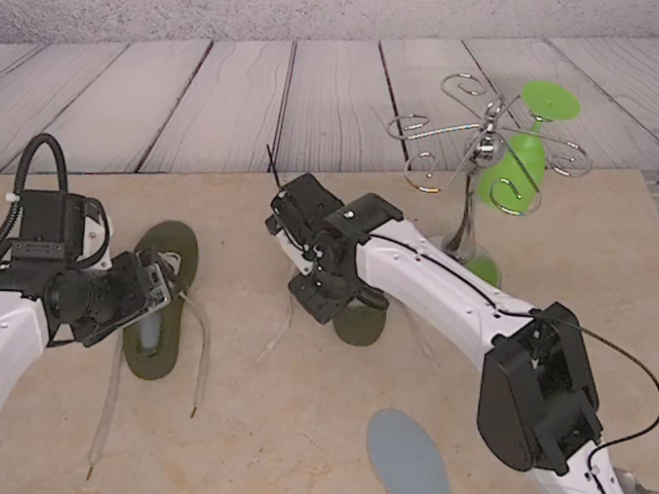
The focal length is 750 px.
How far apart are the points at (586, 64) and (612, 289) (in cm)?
33.5
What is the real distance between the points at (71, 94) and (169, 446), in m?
0.554
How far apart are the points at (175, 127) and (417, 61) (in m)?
0.390
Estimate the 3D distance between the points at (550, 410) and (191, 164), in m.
0.774
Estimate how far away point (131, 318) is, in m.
0.793
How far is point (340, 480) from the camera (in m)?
0.908
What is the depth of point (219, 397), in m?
0.983
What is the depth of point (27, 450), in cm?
94.0
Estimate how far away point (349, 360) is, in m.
1.018
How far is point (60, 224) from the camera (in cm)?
69.4
